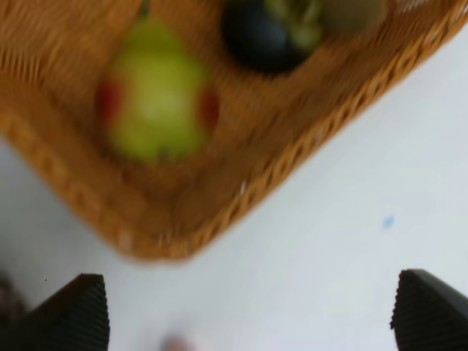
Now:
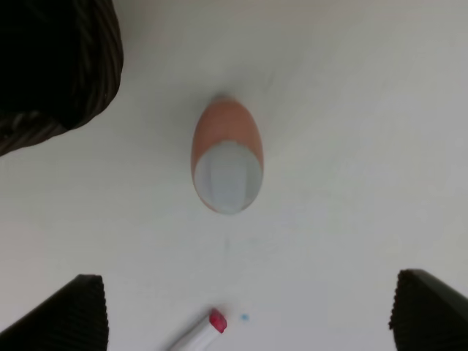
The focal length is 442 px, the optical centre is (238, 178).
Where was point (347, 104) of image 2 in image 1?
[278, 302]
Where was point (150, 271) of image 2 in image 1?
out of view
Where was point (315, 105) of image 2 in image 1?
[251, 312]
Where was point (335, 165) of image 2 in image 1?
out of view
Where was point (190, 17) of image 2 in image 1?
[122, 271]
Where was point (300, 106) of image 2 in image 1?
[239, 316]
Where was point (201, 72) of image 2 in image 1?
[143, 315]
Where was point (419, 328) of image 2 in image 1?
on the gripper
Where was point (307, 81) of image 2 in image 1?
[238, 293]
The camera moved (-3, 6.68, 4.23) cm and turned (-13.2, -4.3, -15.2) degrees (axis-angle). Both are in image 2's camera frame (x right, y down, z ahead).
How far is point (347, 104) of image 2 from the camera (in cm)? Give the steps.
In image 1: (278, 302)
Lens distortion: small
With the camera's turn undone = (278, 302) rotated by (13.2, 4.3, 15.2) degrees = (289, 209)
Parallax in y = 209 − 104 = 105 px
Pixels from centre = 209 − 178 = 31 px
Depth = (focal length × move down − pixels from centre × move ahead) / parallax = (442 × 6.68 − 31 × 4.23) / 105 = (2952.56 − 131.13) / 105 = 2821.43 / 105 = 26.9 cm
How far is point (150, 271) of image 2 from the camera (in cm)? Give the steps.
In image 1: out of view, so can't triangulate
Estimated depth ≈ 28.8 cm
